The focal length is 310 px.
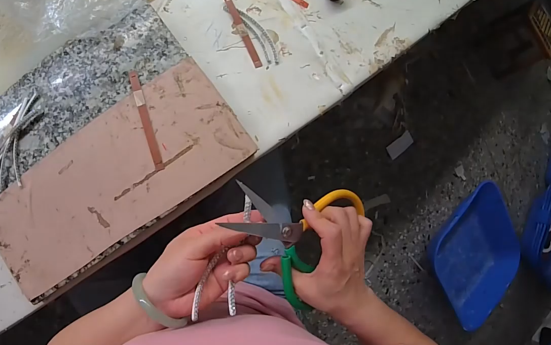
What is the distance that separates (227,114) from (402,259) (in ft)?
3.808

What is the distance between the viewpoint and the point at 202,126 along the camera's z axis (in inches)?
14.45

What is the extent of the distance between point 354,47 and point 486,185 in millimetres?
1240

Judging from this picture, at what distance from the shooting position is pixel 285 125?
16.38 inches

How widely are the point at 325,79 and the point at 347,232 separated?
226 millimetres

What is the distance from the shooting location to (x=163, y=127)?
35.5cm

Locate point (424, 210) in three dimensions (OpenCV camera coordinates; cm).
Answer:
(67.7, 17.2, 129.2)

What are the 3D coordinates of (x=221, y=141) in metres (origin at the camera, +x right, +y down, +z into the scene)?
(-0.064, -0.037, 0.371)

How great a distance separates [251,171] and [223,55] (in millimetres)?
170

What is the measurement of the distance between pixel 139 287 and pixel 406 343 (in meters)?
0.324

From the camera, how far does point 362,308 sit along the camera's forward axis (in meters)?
0.322

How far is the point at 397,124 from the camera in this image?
126.3 centimetres

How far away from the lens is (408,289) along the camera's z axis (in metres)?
1.259

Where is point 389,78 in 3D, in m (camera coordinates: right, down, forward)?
(0.429, -0.334, 1.061)

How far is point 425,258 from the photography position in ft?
4.244

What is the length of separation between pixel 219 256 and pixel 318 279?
0.104 m

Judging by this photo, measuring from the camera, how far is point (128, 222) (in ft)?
1.121

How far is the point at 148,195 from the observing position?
350 mm
